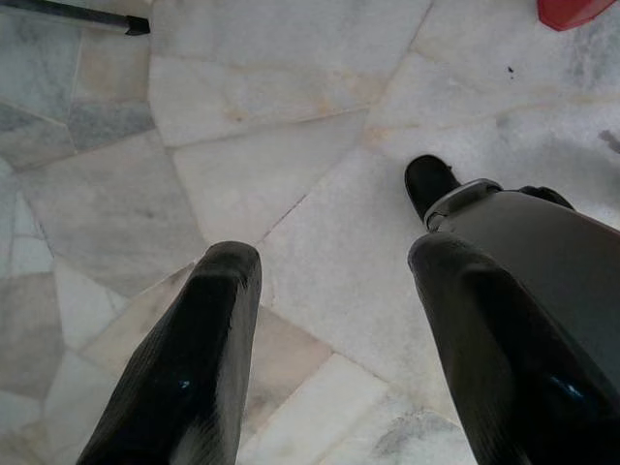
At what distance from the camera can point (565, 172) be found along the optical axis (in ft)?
1.900

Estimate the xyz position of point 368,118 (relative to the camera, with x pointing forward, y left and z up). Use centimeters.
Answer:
(60.8, -8.3, 17.6)

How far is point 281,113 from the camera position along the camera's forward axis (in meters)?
0.630

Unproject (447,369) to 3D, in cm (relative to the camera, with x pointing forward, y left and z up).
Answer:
(8.8, -3.0, -3.0)

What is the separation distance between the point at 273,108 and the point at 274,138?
0.154ft

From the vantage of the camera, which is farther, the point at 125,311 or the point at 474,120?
the point at 125,311

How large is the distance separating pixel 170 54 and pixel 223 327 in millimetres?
696

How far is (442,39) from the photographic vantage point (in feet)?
1.887

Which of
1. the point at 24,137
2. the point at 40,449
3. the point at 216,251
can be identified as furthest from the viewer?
the point at 40,449

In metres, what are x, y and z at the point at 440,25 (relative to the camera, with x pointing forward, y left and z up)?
(0.572, -0.183, 0.302)

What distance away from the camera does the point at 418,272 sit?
0.101 meters

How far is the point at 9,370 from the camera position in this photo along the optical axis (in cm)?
84.9

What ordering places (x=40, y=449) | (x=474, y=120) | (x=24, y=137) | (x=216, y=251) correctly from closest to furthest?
(x=216, y=251), (x=474, y=120), (x=24, y=137), (x=40, y=449)

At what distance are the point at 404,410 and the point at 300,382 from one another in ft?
0.605

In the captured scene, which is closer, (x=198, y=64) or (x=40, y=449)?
(x=198, y=64)

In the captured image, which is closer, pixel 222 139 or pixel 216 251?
pixel 216 251

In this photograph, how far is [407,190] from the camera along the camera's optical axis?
1.996 ft

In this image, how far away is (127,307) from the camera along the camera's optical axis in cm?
74.7

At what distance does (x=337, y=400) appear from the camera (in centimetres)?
69.6

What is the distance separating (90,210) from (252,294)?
0.755 meters

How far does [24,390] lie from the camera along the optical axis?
33.56 inches

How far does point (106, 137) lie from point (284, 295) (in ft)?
1.381

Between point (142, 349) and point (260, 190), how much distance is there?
605 millimetres
